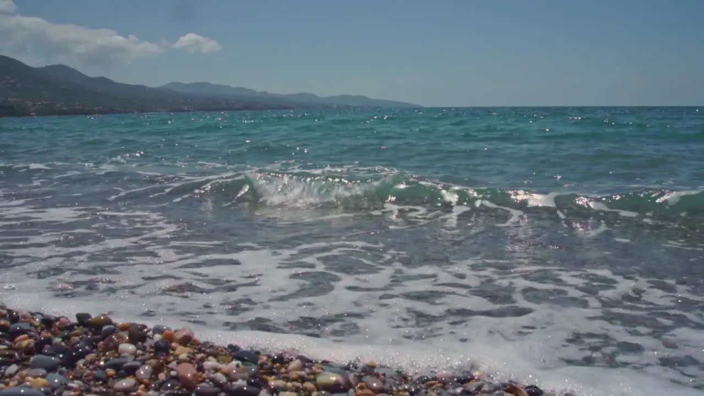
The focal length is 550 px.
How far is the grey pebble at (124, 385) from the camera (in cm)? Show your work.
Edge pixels: (113, 384), (136, 384)
Physical span ≈ 11.4 cm
Span in the image = 136 − 113 = 23 px
Depth = focal length × physical span / span in the image = 550 × 11.4 / 23 = 272.6 cm
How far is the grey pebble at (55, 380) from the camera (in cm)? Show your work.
Edge pixels: (46, 380), (68, 381)
Physical span ≈ 10.9 cm
Span in the image = √((68 − 46)² + (381 − 380)²) = 22 px
Depth = focal length × physical span / span in the image = 550 × 10.9 / 22 = 272.5 cm
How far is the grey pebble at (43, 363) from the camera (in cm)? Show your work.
Edge pixels: (30, 360), (60, 365)
Physical span ≈ 16.2 cm
Span in the image = √((60 − 30)² + (365 − 360)²) = 30 px
Depth = focal length × physical span / span in the image = 550 × 16.2 / 30 = 297.0 cm
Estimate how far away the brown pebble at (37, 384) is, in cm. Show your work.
Edge pixels: (27, 383), (48, 383)
Physical span ≈ 10.6 cm
Span in the image = 48 − 27 = 21 px
Depth = focal length × physical span / span in the image = 550 × 10.6 / 21 = 277.6 cm
